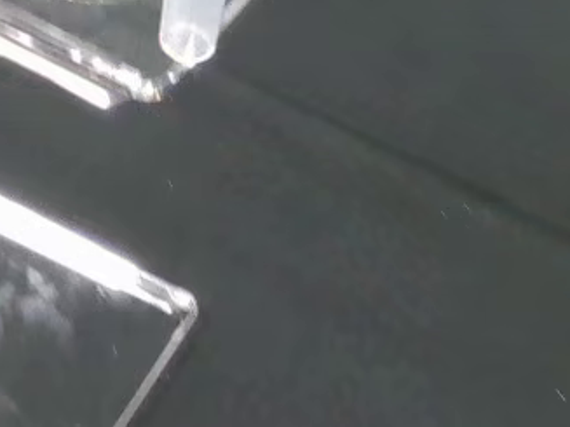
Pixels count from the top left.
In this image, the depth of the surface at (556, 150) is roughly 0.556 m.
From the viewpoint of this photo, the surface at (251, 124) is 0.517 m away.
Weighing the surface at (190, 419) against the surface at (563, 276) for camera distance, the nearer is the surface at (190, 419).
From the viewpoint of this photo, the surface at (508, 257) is 0.499 m away.
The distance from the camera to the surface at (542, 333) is 0.472 m.
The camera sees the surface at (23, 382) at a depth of 0.399 m.
